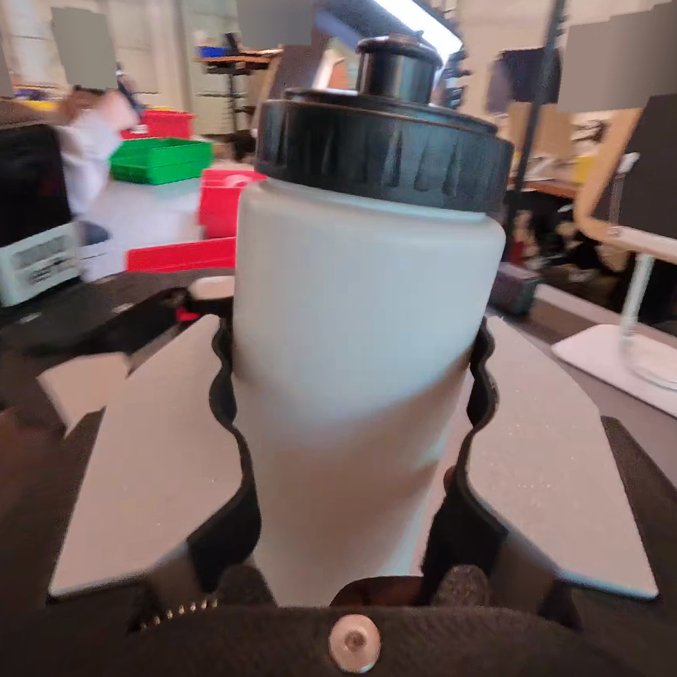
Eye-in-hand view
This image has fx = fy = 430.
pixel (246,483)-pixel (434,333) closer to camera: pixel (246,483)
pixel (434,333)–pixel (168,423) distance (cm): 6.1
nearer of pixel (304,645) and pixel (663,113): pixel (304,645)
pixel (271,371) depth value (cm): 11.0
pixel (271,371) distance from pixel (246,483) (cm): 4.0
d(pixel (351,311), pixel (304,645)) (cm): 6.3
